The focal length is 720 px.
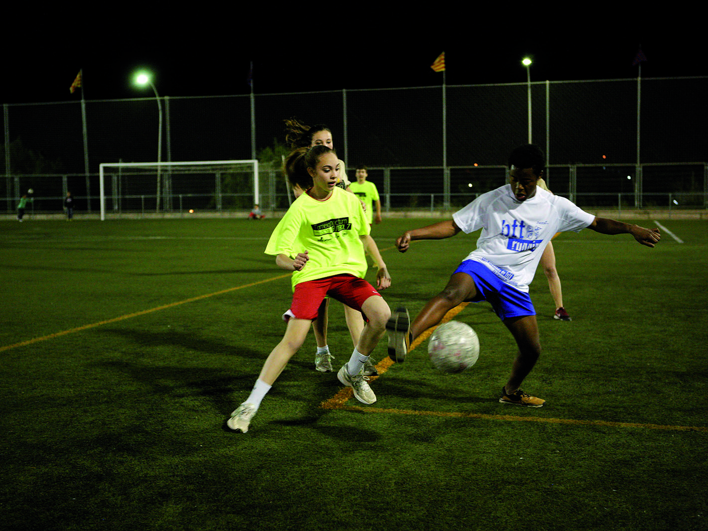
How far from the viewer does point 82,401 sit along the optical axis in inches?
189

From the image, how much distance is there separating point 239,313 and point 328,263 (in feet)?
13.3

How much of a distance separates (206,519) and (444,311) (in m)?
1.89

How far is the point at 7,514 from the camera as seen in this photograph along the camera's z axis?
10.1 ft

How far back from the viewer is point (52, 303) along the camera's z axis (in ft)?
29.8

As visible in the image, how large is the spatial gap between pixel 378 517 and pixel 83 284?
8996mm

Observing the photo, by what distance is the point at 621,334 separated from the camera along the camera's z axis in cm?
695

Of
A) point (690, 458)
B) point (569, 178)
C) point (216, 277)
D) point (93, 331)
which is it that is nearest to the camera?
point (690, 458)

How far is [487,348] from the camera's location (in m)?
6.45

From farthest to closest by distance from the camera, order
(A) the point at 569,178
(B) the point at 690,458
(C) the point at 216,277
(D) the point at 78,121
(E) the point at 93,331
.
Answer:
(D) the point at 78,121, (A) the point at 569,178, (C) the point at 216,277, (E) the point at 93,331, (B) the point at 690,458

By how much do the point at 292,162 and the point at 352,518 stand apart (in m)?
2.54

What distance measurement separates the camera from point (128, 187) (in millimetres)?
39278

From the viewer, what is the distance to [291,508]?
312 cm

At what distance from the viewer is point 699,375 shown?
537cm

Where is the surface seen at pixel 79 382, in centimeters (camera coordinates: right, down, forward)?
(-202, 86, 523)

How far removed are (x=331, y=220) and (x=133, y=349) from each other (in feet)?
9.25

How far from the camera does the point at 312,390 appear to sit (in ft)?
16.6

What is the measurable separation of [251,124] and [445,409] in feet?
116

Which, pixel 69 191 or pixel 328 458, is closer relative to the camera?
pixel 328 458

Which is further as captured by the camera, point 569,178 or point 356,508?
point 569,178

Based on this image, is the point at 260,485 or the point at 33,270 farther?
the point at 33,270

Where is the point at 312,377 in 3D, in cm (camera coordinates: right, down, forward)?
(-32, 85, 546)

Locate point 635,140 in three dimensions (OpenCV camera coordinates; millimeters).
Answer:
(12964, -5750, 33177)
